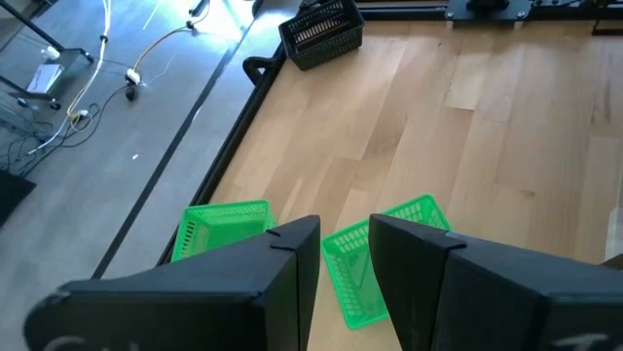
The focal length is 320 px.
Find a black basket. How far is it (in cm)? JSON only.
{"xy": [334, 39], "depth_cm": 59.5}
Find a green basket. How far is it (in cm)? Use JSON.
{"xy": [217, 224], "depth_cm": 53.6}
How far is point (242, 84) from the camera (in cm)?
231.0
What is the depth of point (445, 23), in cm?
57.4
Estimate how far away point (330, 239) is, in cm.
41.2
